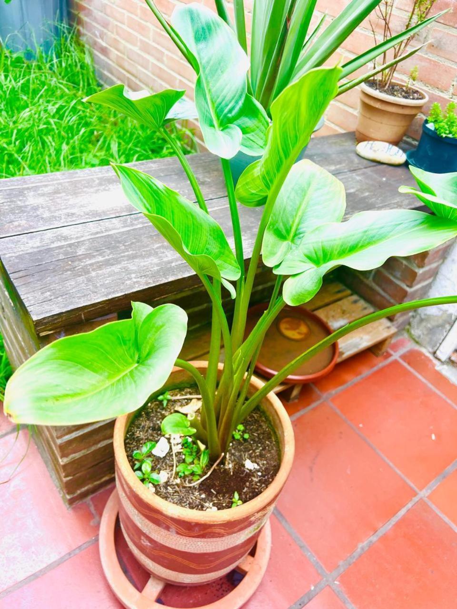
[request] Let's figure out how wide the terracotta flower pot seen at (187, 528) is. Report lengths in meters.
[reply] Around 0.292m.
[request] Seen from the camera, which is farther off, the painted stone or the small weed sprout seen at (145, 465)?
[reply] The painted stone.
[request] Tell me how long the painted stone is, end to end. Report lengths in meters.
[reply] Around 0.125m.
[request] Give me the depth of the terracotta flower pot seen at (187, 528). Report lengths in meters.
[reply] Around 1.008m.
